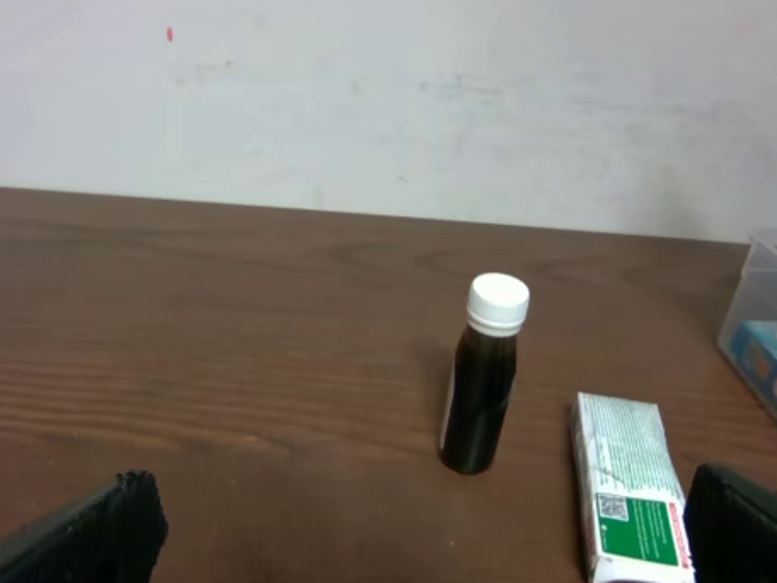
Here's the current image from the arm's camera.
To grasp the bottle, what opening width is needed? Tell me briefly.
The span of the bottle from edge to edge is 3.2 cm.
Quick one: is the white cap under 4 cm wide? Reply YES or NO.
YES
The white cap @ (500, 290) from the bottle @ (484, 365), distance? Tell me briefly.
The white cap @ (500, 290) and the bottle @ (484, 365) are 3.9 cm apart.
